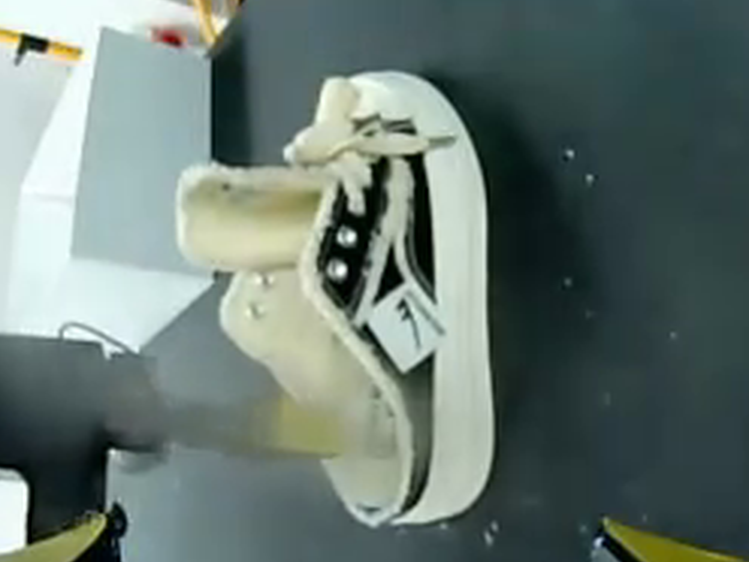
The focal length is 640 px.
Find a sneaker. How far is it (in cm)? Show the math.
Pixel: (351, 246)
Opposite edges: (297, 136), (476, 493)
Apparent size = √((476 − 297)² + (493 − 136)²) = 399 px
True size ≈ 20.0 cm
Depth = focal length × true size ÷ apparent size = 640 × 20.0 ÷ 399 = 32.1 cm
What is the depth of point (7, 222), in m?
1.642
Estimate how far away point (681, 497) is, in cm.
22.9
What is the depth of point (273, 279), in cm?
33.0
